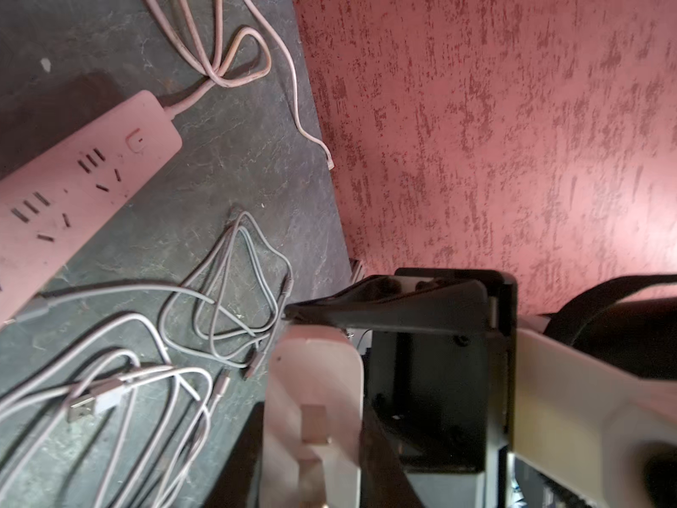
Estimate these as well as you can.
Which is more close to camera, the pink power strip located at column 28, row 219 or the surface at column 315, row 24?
The pink power strip located at column 28, row 219.
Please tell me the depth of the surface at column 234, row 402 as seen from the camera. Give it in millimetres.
301 mm.
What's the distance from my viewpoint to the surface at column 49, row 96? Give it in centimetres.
16.2 cm.
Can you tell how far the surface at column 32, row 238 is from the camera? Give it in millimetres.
134 mm.
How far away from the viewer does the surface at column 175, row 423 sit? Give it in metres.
0.230 m.
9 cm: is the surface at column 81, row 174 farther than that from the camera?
Yes.
